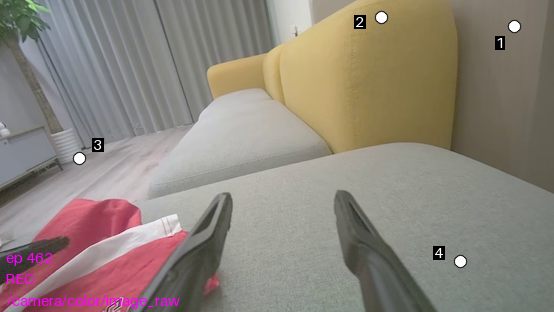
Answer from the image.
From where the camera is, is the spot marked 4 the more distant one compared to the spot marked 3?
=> No
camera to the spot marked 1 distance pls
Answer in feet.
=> 1.7 ft
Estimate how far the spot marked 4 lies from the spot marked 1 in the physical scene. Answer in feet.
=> 1.8 ft
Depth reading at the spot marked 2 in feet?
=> 1.9 ft
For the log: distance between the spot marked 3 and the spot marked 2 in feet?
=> 11.9 ft
